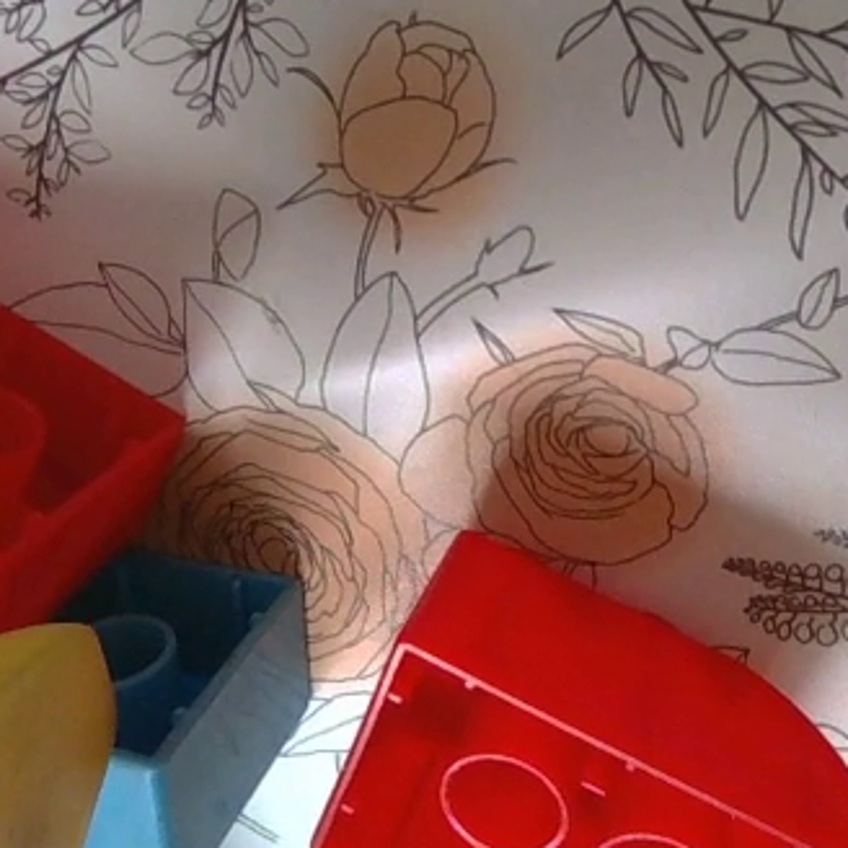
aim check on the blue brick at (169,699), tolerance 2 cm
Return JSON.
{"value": false}

